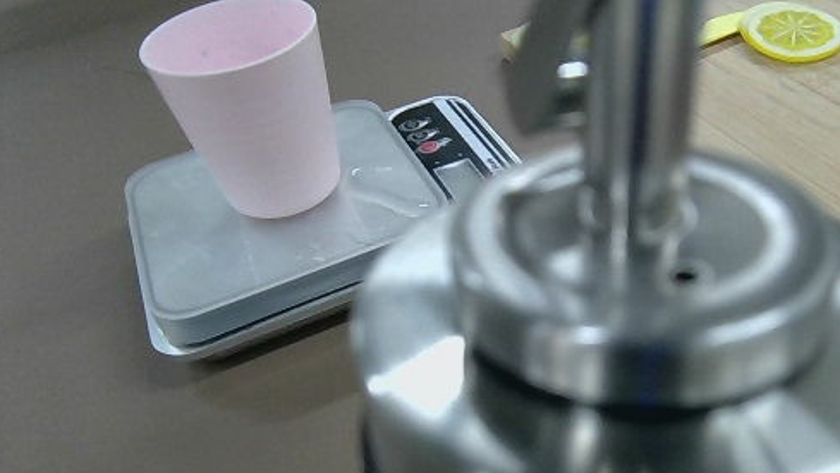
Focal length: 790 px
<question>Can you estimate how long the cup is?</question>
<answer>About 10.0 cm.</answer>
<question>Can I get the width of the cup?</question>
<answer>About 6.6 cm.</answer>
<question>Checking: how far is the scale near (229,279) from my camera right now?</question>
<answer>About 36.3 cm.</answer>
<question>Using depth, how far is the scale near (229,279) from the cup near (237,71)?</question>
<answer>About 9.4 cm.</answer>
